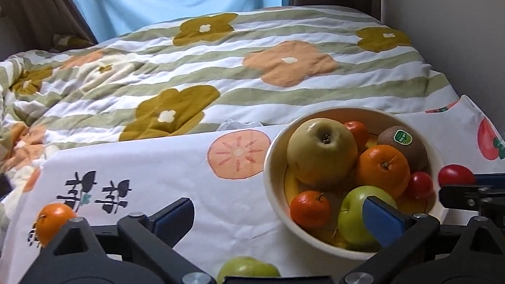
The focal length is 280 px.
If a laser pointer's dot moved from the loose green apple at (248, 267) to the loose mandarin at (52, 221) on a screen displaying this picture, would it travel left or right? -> left
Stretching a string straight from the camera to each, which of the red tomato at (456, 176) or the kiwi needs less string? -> the red tomato
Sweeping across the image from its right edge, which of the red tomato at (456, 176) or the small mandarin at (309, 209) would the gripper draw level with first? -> the red tomato
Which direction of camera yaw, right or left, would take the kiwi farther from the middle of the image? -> left
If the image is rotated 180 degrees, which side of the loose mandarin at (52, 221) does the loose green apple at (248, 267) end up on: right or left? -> left
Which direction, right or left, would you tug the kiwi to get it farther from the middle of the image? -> right
